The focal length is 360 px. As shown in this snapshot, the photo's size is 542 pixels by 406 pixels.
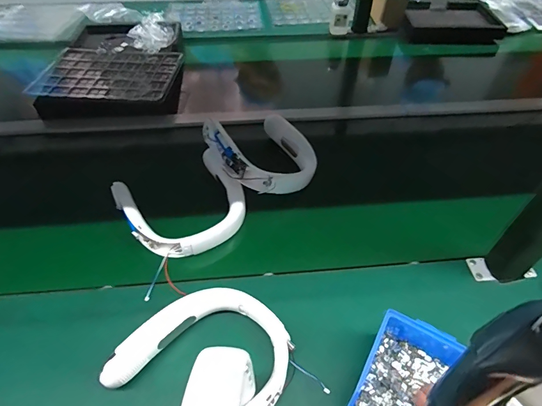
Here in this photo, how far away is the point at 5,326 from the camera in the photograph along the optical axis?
534 millimetres

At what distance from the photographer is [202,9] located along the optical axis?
130.7cm

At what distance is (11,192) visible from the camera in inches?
68.55

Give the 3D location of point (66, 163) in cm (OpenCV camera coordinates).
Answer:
(-96.4, -18.6, 170.0)

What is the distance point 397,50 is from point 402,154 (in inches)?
14.22

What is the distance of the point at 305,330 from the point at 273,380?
0.098 meters

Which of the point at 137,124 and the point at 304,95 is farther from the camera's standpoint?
the point at 304,95

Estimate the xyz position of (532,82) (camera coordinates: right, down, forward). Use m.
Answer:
(1.210, -0.556, 1.645)

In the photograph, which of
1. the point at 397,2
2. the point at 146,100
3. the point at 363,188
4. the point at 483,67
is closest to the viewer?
the point at 146,100

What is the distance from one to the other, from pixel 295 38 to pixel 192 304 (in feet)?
3.498

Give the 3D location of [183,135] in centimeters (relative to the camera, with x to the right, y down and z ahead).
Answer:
(-42.8, -33.5, 176.5)

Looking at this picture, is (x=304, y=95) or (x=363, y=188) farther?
(x=304, y=95)

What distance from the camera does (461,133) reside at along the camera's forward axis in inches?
48.13

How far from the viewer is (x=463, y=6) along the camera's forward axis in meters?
1.366

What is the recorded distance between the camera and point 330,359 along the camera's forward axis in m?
0.486

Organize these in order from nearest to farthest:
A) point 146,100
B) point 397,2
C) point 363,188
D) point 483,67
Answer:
point 146,100 < point 397,2 < point 363,188 < point 483,67

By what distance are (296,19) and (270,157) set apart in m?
0.702

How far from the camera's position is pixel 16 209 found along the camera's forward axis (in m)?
1.805

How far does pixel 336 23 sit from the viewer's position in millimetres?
1170

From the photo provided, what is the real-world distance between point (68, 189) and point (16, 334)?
1.488 metres

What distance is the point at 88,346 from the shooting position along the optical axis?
50.4 cm

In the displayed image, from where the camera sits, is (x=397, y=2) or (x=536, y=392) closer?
(x=536, y=392)

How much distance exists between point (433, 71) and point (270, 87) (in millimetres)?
800
